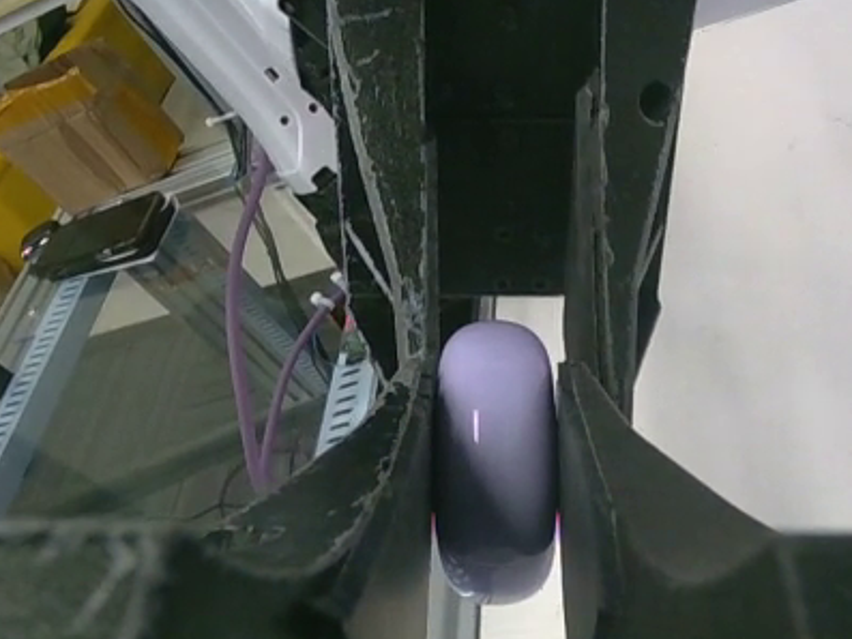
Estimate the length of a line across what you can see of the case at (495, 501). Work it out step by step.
True size ≈ 4.5 cm
Edges: (495, 320), (495, 603)
Size in pixels = 603 - 320 = 283 px
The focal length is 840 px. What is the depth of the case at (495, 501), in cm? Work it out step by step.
Distance = focal length × true size / size in pixels = 840 × 4.5 / 283 = 13.4 cm
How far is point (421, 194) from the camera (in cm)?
17.0
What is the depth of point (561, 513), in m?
0.132
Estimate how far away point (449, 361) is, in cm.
13.7
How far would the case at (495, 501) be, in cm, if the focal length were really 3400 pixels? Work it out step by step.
Distance = focal length × true size / size in pixels = 3400 × 4.5 / 283 = 54.1 cm
